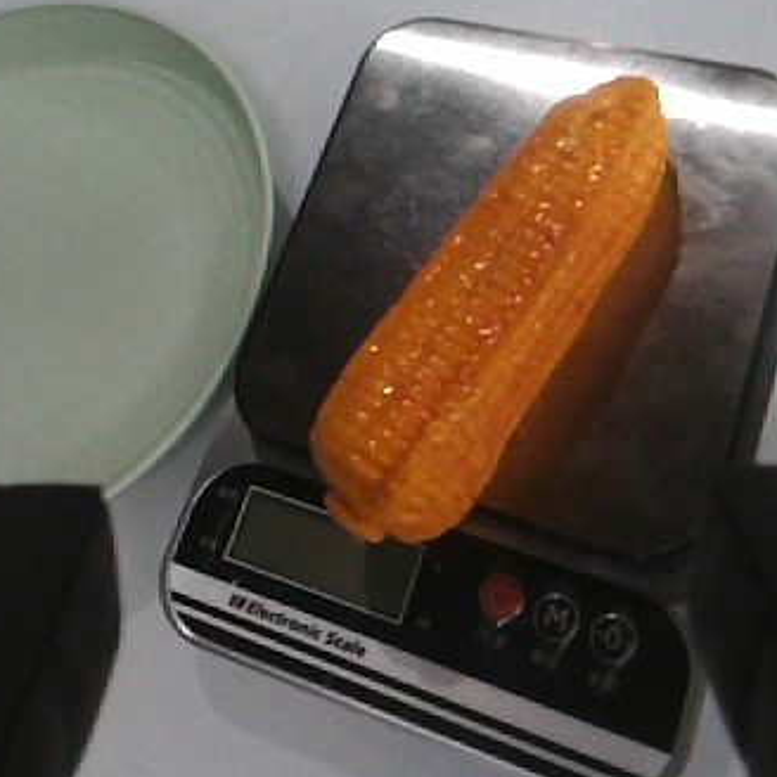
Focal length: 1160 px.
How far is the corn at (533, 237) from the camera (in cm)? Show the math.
Real span ~ 13.3 cm
Edges: (352, 528), (633, 78)
Span in the image = sqrt((633 - 352)**2 + (528 - 78)**2) = 531 px
Depth = focal length * real span / span in the image = 1160 * 13.3 / 531 = 29.1 cm
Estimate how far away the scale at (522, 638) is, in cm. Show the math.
Real span ~ 19.4 cm
Edges: (401, 722), (645, 52)
Span in the image = sqrt((645 - 401)**2 + (722 - 52)**2) = 713 px
Depth = focal length * real span / span in the image = 1160 * 19.4 / 713 = 31.6 cm
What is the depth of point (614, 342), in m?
0.305
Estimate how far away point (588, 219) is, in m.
0.283
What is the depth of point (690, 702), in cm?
28.0
